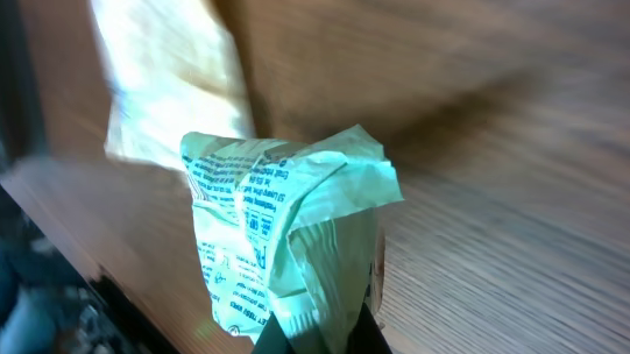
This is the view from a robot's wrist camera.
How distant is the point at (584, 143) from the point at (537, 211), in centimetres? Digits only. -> 2.9
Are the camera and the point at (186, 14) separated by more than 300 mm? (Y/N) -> N
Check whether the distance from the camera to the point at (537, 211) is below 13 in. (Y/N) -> Y
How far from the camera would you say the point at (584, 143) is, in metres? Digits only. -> 0.121
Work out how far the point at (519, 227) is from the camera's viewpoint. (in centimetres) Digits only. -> 14.1
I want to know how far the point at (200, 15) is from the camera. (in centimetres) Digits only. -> 21.0
